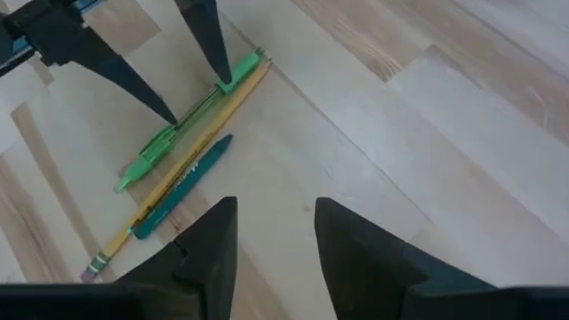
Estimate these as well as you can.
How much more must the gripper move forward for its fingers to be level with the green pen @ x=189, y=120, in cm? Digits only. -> 14.5
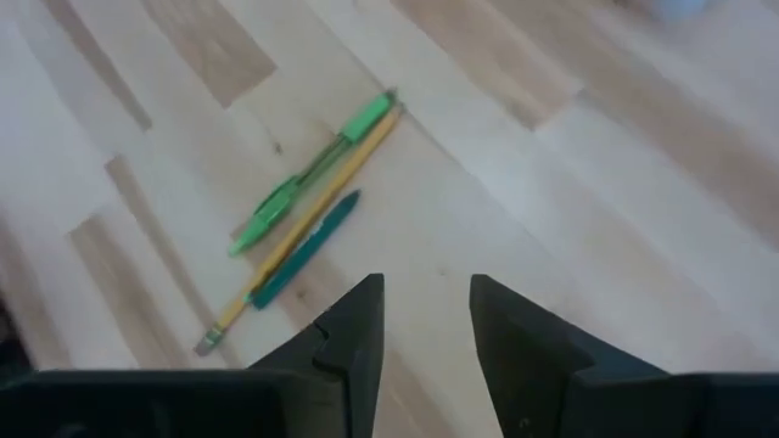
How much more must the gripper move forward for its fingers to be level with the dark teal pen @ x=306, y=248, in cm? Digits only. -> 11.6
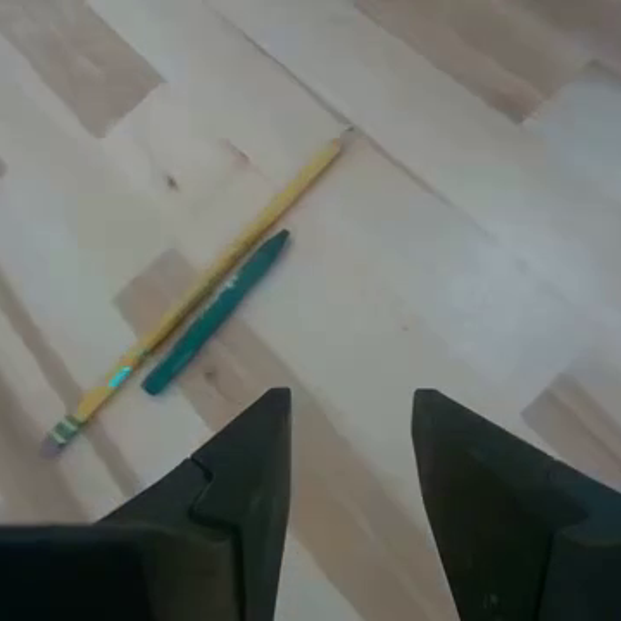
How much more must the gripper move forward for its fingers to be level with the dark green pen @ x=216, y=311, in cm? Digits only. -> 12.6
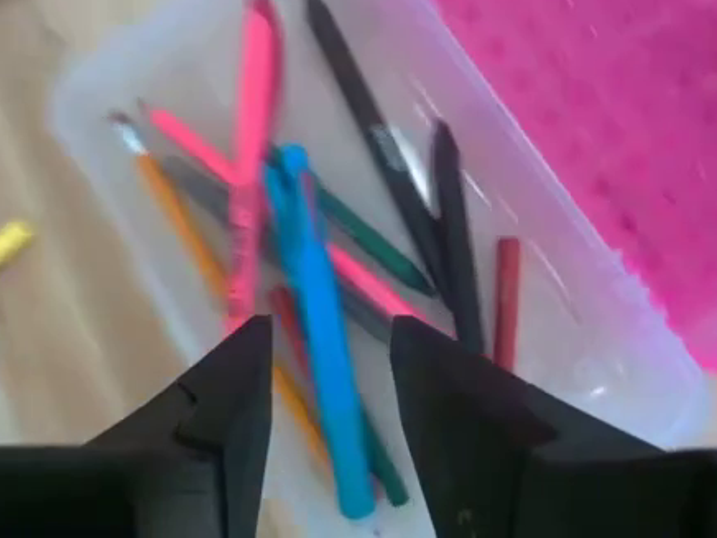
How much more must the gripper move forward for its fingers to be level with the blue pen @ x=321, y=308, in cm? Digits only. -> 7.3
